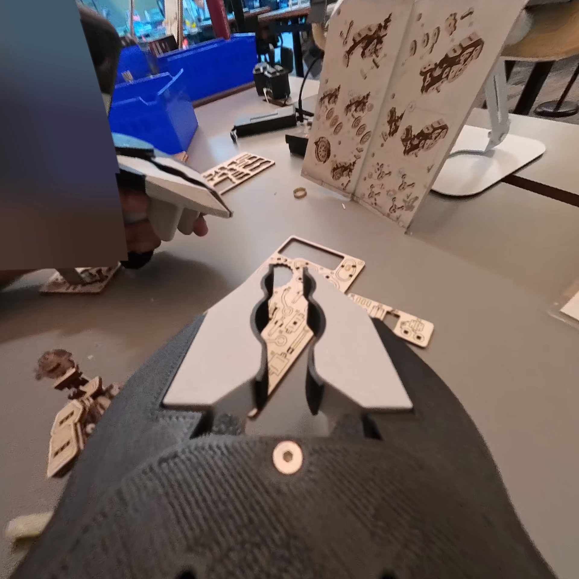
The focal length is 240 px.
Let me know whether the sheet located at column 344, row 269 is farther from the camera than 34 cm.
Nope

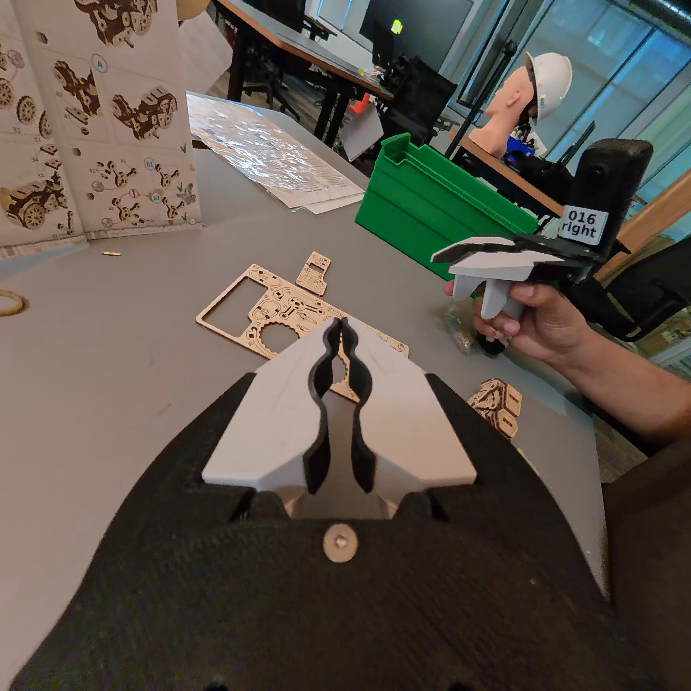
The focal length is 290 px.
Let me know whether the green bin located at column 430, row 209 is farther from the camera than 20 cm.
Yep

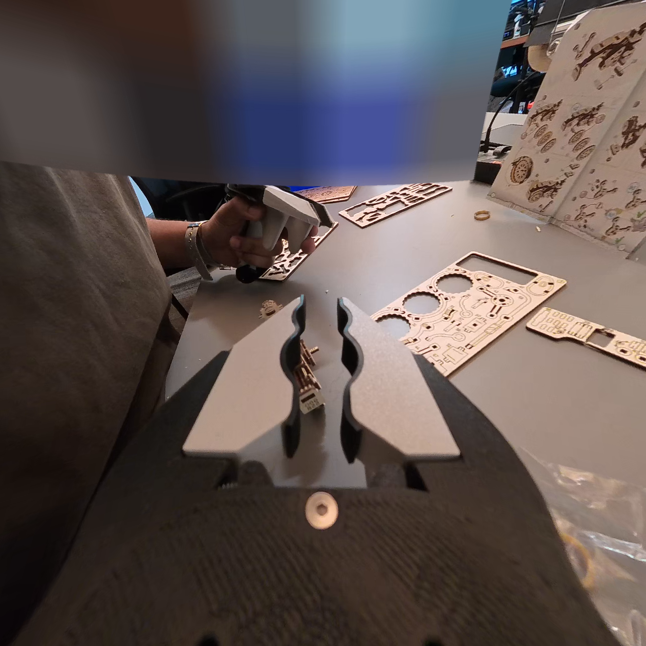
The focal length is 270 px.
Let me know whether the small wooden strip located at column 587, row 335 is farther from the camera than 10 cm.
Yep

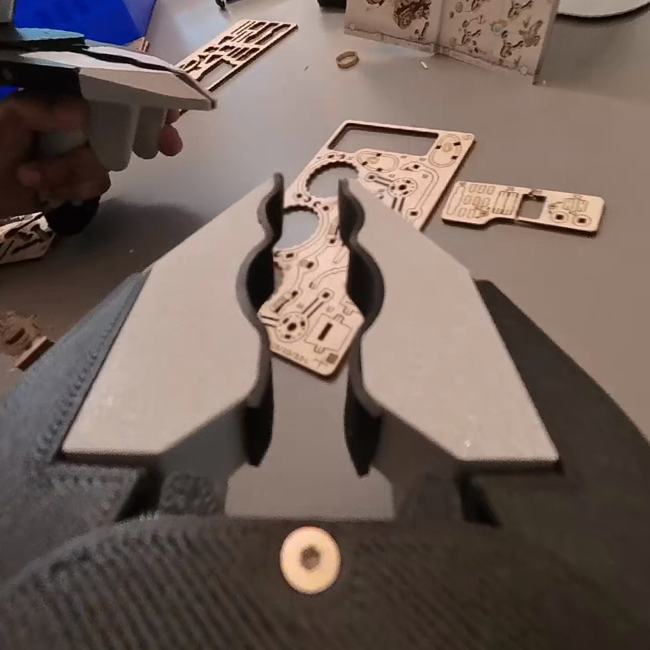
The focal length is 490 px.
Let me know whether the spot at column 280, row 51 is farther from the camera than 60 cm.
Nope

